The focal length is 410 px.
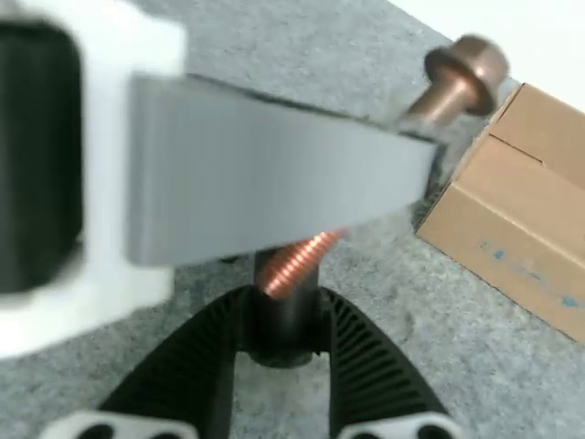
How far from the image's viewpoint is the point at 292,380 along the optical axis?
0.650ft

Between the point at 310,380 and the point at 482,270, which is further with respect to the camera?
the point at 482,270

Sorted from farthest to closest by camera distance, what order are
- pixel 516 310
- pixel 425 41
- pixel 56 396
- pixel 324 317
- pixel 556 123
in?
pixel 425 41 > pixel 556 123 > pixel 516 310 > pixel 56 396 > pixel 324 317

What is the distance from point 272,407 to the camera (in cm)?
18.9

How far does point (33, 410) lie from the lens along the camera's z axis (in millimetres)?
171

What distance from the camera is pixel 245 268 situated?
231 millimetres

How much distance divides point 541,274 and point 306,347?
0.560 ft

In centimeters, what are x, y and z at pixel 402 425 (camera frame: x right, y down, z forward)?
(1.8, 3.8, 7.6)

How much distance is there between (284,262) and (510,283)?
0.638 feet

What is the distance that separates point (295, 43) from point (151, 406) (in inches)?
14.66

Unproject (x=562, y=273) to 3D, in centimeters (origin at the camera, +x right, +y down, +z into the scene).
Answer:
(13.9, 2.8, 22.1)

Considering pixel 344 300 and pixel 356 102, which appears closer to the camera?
pixel 344 300

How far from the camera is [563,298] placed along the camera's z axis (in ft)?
0.76

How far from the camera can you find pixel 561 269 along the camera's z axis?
0.721 feet

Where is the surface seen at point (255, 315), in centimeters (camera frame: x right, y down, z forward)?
(-1.4, 2.8, 12.2)

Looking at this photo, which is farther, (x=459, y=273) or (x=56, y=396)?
(x=459, y=273)

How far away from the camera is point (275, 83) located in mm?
344

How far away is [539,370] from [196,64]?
32.2 cm

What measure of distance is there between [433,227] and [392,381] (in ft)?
0.59

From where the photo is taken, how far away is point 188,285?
0.22 metres

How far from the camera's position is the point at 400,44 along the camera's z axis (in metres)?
0.43

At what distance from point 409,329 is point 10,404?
0.19 m

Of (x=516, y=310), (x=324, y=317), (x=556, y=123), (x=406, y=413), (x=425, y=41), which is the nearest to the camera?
(x=406, y=413)
